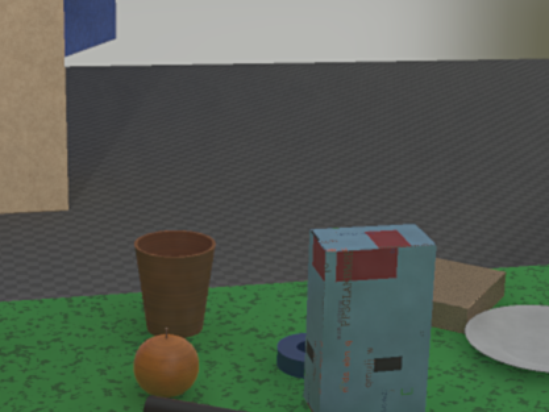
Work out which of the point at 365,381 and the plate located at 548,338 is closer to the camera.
The closer one is the point at 365,381.
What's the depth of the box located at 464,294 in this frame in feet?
Its depth is about 4.6 ft.
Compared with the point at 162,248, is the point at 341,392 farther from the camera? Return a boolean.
False
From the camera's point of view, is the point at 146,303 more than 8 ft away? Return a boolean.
False
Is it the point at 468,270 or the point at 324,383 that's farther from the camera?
The point at 468,270 lies farther out.
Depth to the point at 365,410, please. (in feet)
Its depth is about 3.8 ft.
